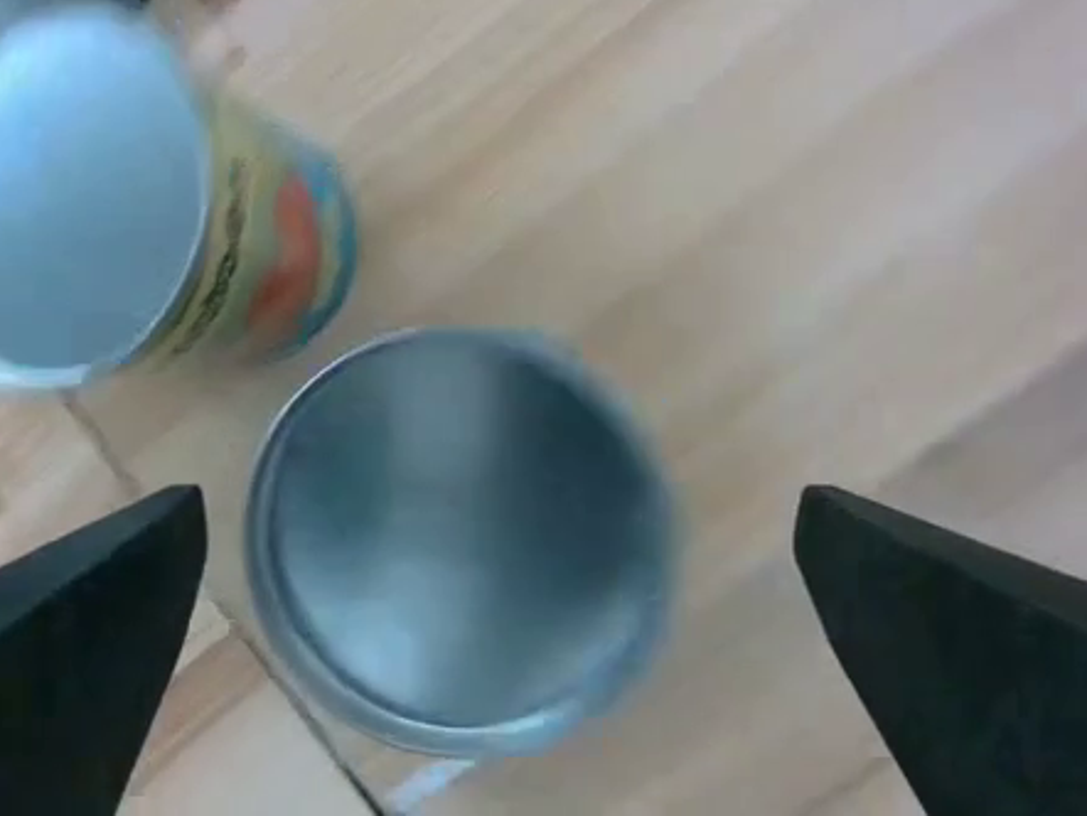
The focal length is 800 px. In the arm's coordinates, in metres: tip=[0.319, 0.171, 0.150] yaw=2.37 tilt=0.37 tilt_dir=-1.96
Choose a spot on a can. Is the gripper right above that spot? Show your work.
Can: at (456, 537)
Spot straight below the gripper: (512, 500)
Offset right in the picture: about -0.009 m
Offset up in the picture: about -0.006 m
Picture right, in the arm's axes = (cos(yaw), sin(yaw)) = (cos(2.37), sin(2.37)) = (-0.717, 0.697)
Picture up, in the arm's axes = (-sin(yaw), cos(yaw)) = (-0.697, -0.717)
Move = offset right * picture right + offset up * picture up = -0.009 * (-0.717, 0.697) + (-0.006) * (-0.697, -0.717) = (0.011, -0.002) m
New position = tip + move = (0.319, 0.171) + (0.011, -0.002) = (0.330, 0.169) m
Length of the move = sqrt(0.011^2 + (-0.002)^2) = 0.011 m
Lined up (within 0.02 m)? 0.011 < 0.02, so yes
